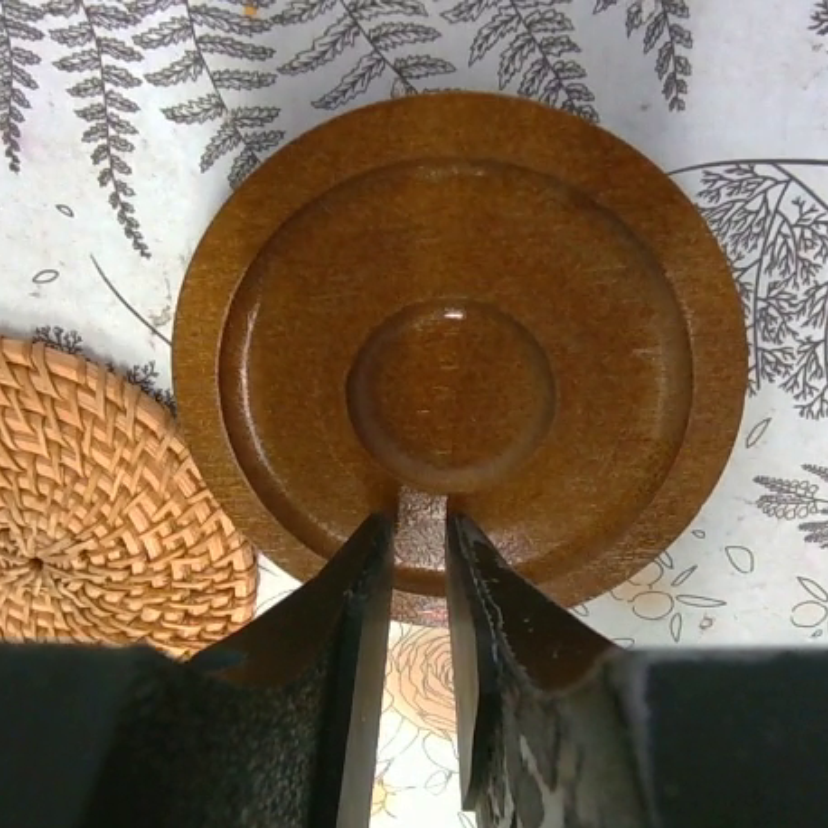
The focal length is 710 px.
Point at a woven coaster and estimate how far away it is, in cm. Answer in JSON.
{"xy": [24, 498], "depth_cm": 16.0}
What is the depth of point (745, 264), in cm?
13.3
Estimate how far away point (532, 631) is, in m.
0.085
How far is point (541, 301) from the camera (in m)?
0.130
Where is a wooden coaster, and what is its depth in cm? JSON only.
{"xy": [458, 306], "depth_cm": 13.2}
